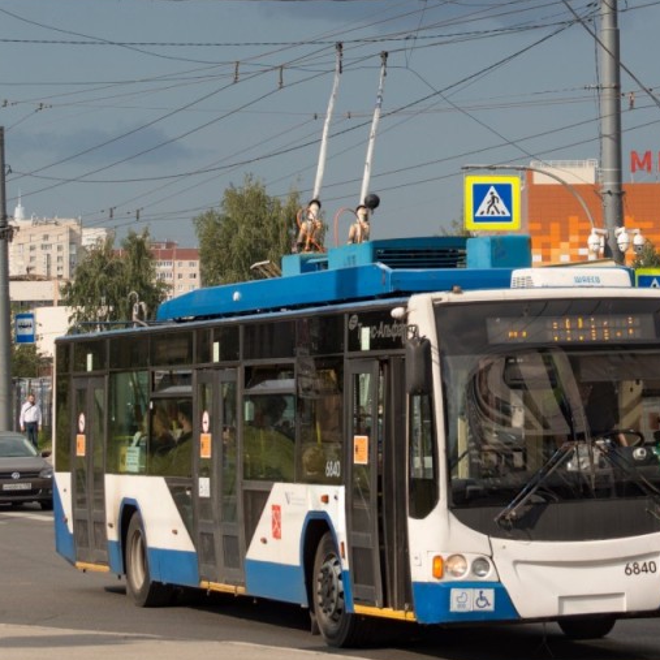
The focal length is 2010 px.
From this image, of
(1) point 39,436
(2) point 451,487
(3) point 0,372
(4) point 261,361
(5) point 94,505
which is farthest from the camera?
(1) point 39,436

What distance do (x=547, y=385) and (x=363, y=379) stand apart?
1.56 m

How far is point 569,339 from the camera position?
1381 cm

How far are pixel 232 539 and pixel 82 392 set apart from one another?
14.9 ft

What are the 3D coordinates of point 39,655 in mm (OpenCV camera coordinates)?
(-2053, 2304, 14294)

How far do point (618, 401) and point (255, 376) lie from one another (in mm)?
3901

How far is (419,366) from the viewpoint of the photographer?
13.4 meters

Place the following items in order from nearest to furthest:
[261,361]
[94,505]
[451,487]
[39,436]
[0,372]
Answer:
[451,487] < [261,361] < [94,505] < [0,372] < [39,436]

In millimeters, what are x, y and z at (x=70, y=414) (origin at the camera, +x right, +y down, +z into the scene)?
(-2731, 894, 21341)

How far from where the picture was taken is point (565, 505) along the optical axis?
44.4 ft

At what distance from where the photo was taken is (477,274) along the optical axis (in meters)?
14.4

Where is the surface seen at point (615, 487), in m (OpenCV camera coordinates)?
(1.95, 1.07, 13.66)

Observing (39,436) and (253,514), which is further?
(39,436)

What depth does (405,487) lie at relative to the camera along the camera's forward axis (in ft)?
45.3

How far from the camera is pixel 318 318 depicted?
50.9ft

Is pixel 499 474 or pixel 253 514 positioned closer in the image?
pixel 499 474

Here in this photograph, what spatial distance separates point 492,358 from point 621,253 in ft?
47.6

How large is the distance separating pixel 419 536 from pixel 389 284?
200cm

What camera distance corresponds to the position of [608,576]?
13631 mm

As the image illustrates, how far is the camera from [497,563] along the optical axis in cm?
1342

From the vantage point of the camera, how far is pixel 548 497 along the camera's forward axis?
13500 mm

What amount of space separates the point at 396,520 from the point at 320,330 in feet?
6.97

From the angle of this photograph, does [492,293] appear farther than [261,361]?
No
